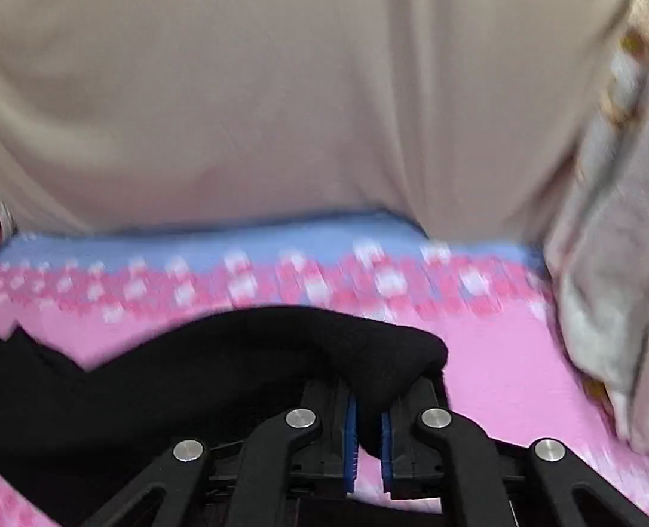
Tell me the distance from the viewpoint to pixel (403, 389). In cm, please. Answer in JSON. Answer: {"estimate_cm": 9.1}
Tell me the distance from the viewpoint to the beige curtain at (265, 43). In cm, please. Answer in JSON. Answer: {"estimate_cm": 34.4}
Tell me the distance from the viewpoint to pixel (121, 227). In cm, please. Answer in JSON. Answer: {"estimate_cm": 62.7}
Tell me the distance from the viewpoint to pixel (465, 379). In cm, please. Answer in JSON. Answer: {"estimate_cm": 31.4}
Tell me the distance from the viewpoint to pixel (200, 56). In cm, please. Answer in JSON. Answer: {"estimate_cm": 35.4}
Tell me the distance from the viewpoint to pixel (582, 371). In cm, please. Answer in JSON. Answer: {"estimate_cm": 28.4}
